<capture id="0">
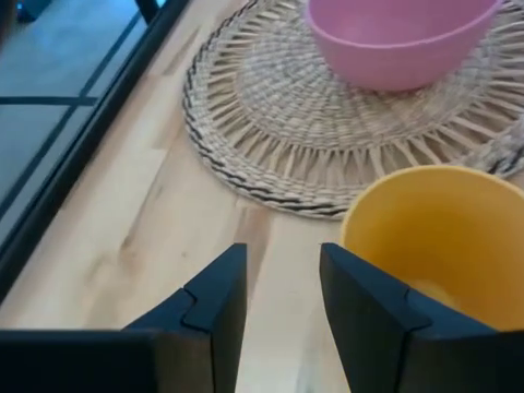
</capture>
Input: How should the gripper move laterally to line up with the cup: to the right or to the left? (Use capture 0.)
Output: right
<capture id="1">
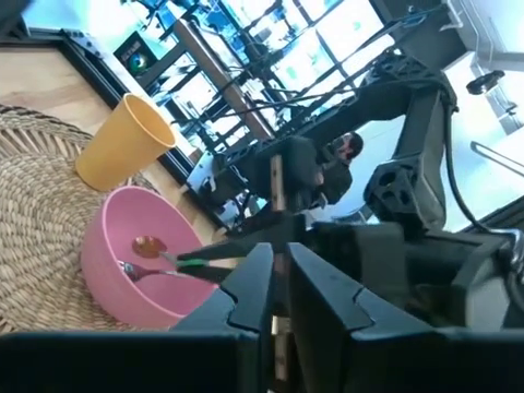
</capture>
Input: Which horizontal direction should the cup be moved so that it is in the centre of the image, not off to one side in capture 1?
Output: right
